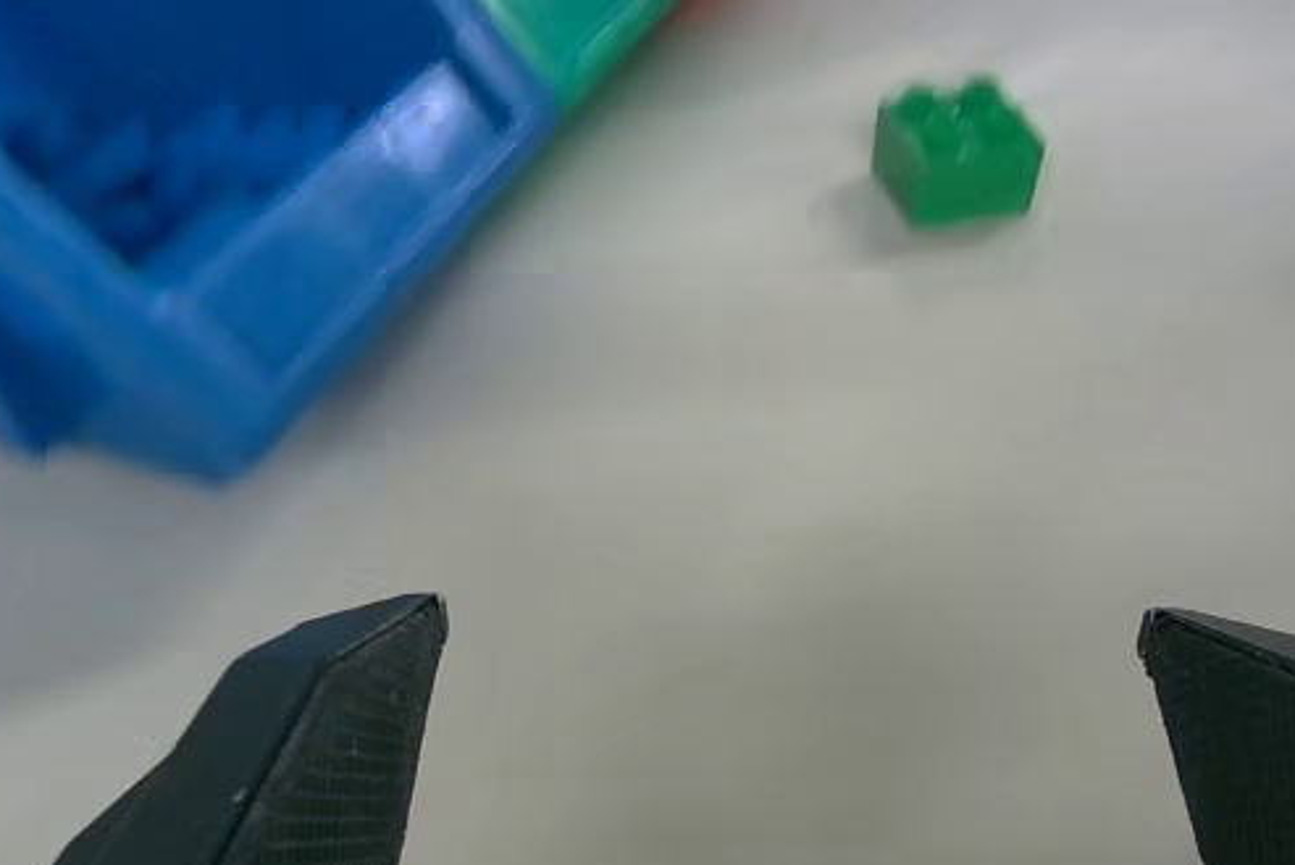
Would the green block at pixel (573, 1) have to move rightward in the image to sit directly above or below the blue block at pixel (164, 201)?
no

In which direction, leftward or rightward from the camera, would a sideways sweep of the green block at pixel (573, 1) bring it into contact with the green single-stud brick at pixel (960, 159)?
rightward

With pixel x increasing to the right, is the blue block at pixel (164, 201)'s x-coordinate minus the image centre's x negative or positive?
negative

